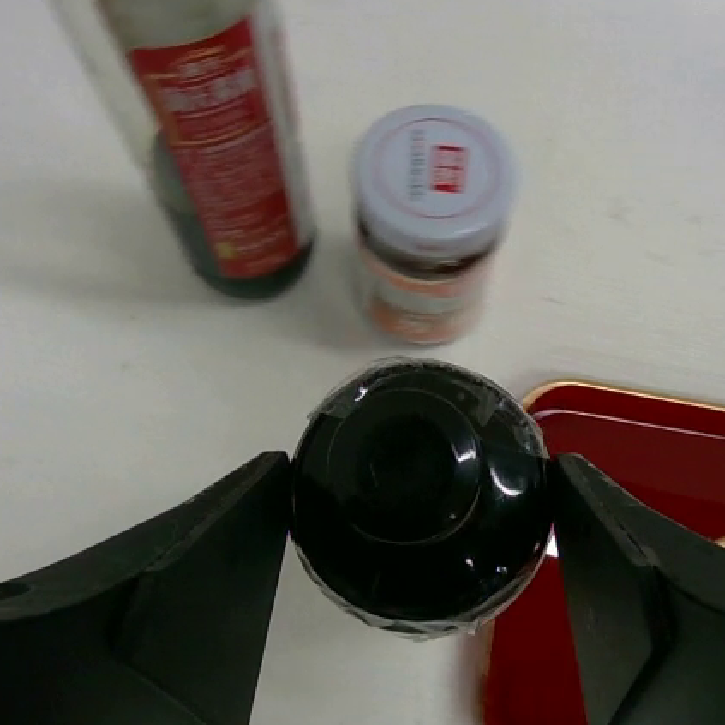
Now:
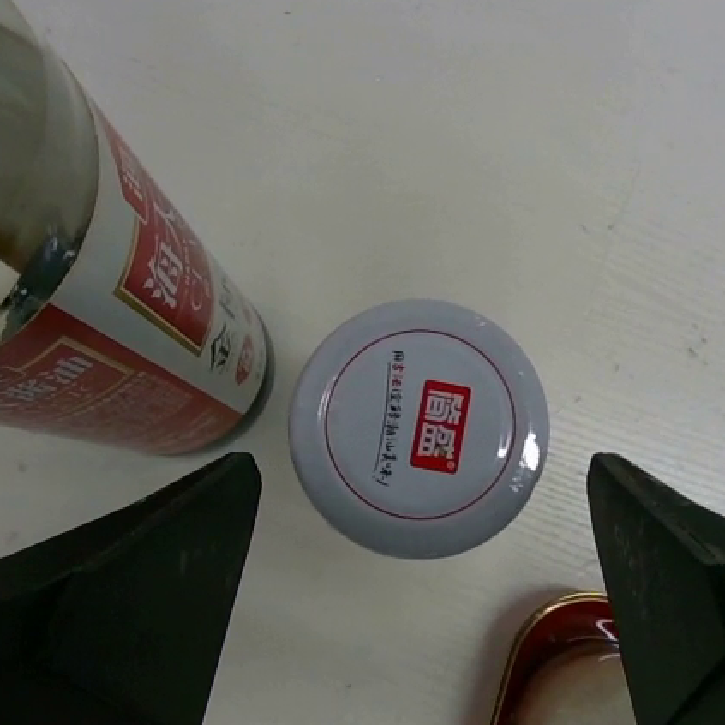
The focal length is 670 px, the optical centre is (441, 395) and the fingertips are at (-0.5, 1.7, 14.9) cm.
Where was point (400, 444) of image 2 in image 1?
[424, 179]
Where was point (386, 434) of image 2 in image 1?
[412, 174]
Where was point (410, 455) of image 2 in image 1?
[431, 184]
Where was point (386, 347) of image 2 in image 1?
[411, 128]
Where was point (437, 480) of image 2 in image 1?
[449, 197]
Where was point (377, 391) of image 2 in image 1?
[406, 151]
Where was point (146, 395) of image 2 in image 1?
[260, 153]
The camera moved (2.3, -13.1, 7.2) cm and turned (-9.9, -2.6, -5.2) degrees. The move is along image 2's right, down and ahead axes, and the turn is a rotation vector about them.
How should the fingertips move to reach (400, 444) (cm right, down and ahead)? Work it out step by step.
Same point in image 1: (424, 179)
Lens distortion: small
Corrected for the turn = (424, 179) rotated by (9.9, 2.6, 5.2) degrees = (481, 43)
Disparity in y = 43 - 444 = -401 px
Pixels from centre = 43 - 395 = -352 px
Depth = (focal length · move down - pixels from centre · move ahead) / disparity = (670 · (-13.1) - (-352) · 7.2) / (-401) = (-8777 - (-2534.4)) / (-401) = -6242.6 / (-401) = 15.6 cm
Right of the camera = (x - centre x) · depth / focal length = (400 - 441) · 15.6 / 670 = -1.0 cm
Down from the camera = (y - centre y) · depth / focal length = (444 - 395) · 15.6 / 670 = 1.1 cm
Offset = (right, down, depth) - fingertips = (-1.0, 1.1, 15.6) - (-0.5, 1.7, 14.9) = (-0.5, -0.6, 0.7) cm
Is that point where the fingertips would close? maybe
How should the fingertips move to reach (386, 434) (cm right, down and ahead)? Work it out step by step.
Same point in image 1: (412, 174)
Lens distortion: small
Corrected for the turn = (412, 174) rotated by (9.9, 2.6, 5.2) degrees = (469, 36)
Disparity in y = 36 - 434 = -398 px
Pixels from centre = 36 - 395 = -359 px
Depth = (focal length · move down - pixels from centre · move ahead) / disparity = (670 · (-13.1) - (-359) · 7.2) / (-398) = (-8777 - (-2584.8)) / (-398) = -6192.2 / (-398) = 15.6 cm
Right of the camera = (x - centre x) · depth / focal length = (386 - 441) · 15.6 / 670 = -1.3 cm
Down from the camera = (y - centre y) · depth / focal length = (434 - 395) · 15.6 / 670 = 0.9 cm
Offset = (right, down, depth) - fingertips = (-1.3, 0.9, 15.6) - (-0.5, 1.7, 14.9) = (-0.8, -0.8, 0.7) cm
Is that point where the fingertips would close? maybe
